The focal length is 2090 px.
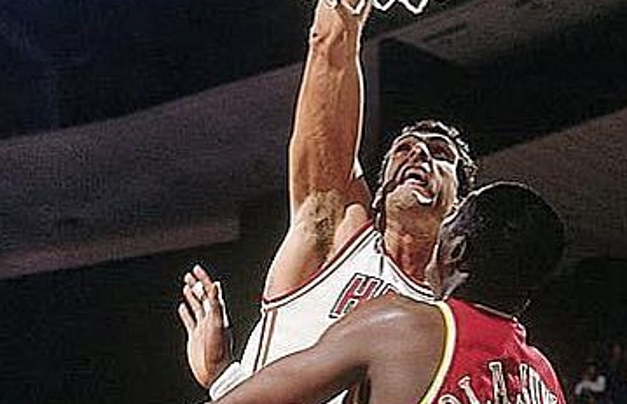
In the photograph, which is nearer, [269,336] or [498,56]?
[269,336]

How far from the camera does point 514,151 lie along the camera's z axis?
16191 mm

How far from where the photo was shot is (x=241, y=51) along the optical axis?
17136 millimetres

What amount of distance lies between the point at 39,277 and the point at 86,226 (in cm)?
110

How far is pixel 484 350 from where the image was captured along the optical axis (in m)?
3.53

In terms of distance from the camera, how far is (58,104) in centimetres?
1847

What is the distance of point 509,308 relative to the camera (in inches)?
143

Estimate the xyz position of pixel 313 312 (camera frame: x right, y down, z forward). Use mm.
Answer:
(0, 262, 4980)

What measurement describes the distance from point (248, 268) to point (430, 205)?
13.4 m

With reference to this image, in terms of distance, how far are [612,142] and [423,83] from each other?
1569 mm

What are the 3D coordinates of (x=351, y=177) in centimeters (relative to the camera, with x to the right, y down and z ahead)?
(10, -6, 519)

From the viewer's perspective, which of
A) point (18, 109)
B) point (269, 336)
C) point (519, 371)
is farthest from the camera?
point (18, 109)

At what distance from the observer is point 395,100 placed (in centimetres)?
1635

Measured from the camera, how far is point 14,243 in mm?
20986

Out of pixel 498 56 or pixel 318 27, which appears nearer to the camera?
pixel 318 27

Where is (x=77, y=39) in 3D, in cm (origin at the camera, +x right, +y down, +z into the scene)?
(-205, -141, 1822)

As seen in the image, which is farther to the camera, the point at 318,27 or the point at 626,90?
the point at 626,90

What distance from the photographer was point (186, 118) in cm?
1779

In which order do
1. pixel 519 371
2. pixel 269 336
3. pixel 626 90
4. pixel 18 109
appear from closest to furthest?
pixel 519 371, pixel 269 336, pixel 626 90, pixel 18 109

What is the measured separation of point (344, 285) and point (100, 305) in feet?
52.3

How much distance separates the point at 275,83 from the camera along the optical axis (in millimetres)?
16971

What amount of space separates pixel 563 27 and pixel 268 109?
105 inches

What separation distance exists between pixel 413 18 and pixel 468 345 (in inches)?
503
